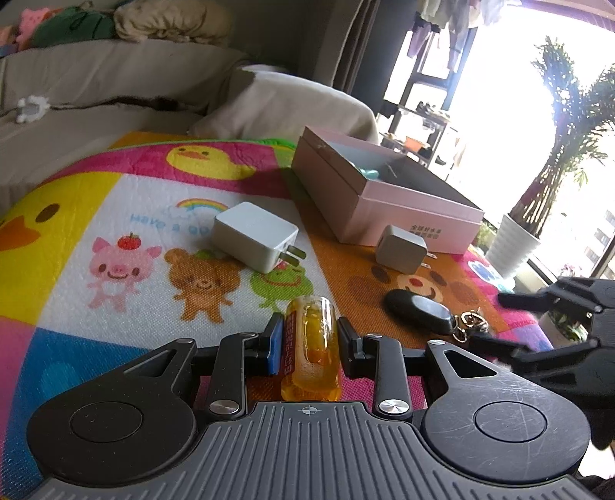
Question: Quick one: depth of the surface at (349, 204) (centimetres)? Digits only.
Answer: 25.8

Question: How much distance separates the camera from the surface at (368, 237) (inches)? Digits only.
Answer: 10.9

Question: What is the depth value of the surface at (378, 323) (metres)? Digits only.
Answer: 0.199

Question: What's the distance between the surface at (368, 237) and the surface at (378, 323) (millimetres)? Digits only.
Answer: 102

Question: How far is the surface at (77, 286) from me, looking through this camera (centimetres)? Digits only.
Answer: 13.5

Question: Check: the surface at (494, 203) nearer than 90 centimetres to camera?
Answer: no

